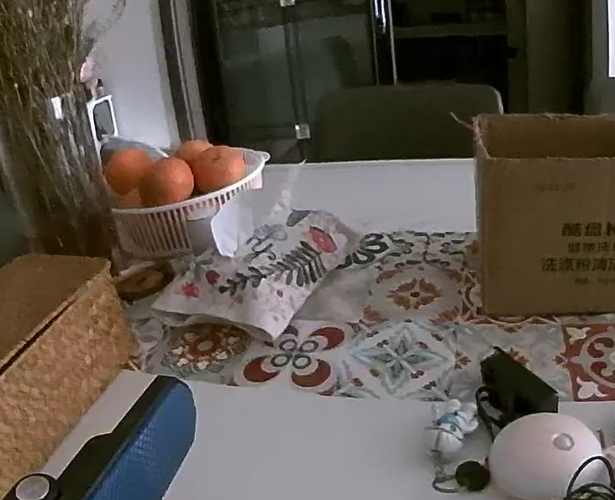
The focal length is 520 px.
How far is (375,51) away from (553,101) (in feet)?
2.223

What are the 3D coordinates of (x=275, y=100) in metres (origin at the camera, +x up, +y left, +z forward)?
(0.565, 0.135, 1.916)

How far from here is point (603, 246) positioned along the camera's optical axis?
14.71 inches

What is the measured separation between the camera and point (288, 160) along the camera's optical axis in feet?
6.607

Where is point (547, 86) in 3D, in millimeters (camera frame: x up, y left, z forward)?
(600, -853, 1658)

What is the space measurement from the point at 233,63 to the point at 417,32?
706mm

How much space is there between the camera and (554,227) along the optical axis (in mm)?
380

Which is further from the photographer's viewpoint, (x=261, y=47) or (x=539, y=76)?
(x=261, y=47)

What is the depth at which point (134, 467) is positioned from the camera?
8.7 centimetres

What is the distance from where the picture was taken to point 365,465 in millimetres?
324

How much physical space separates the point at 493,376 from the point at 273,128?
174.1 centimetres

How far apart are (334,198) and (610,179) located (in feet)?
1.509

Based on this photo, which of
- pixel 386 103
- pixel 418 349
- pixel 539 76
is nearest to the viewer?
pixel 418 349

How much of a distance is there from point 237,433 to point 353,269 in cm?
25.0

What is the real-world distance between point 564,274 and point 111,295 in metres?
0.404

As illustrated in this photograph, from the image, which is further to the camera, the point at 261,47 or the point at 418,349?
the point at 261,47

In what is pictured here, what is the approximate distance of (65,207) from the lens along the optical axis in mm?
535

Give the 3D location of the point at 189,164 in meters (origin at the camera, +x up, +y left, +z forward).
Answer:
(0.112, 0.160, 0.672)

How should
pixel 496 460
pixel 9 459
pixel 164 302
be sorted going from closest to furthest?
pixel 496 460
pixel 9 459
pixel 164 302

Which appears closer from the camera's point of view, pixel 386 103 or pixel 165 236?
pixel 165 236

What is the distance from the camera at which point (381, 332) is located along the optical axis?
0.455 metres

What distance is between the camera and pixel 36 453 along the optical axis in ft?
1.152

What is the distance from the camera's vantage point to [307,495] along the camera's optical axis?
31.0cm
